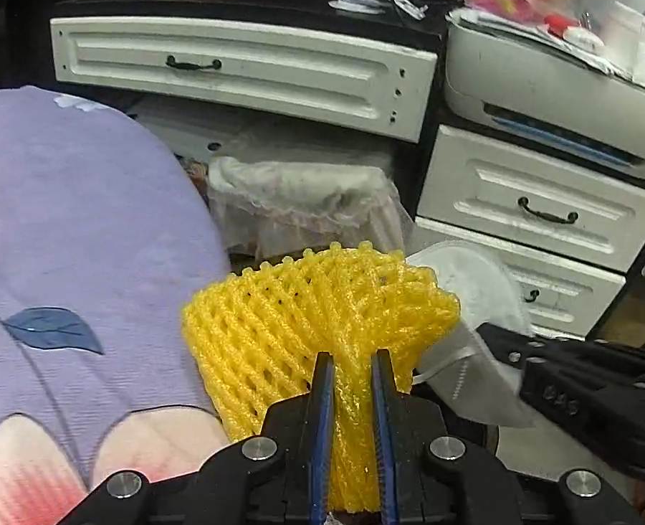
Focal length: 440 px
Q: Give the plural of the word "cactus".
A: Cacti or cactuses
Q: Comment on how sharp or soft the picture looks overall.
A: The picture is a little soft and grainy, but the main objects are still easy to make out.
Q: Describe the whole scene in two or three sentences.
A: A black gripper holds a piece of yellow foam netting in a cluttered room. Behind it are white drawers with dark handles, a printer and some plastic wrapping. A purple fabric item with a floral design fills the left side, and another black gripper reaches in from the right.
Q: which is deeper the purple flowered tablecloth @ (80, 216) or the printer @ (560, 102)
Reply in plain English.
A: Between the printer @ (560, 102) and the purple flowered tablecloth @ (80, 216), the one that lies farther from the camera is the printer.
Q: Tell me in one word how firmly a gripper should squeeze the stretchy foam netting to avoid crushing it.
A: Gently
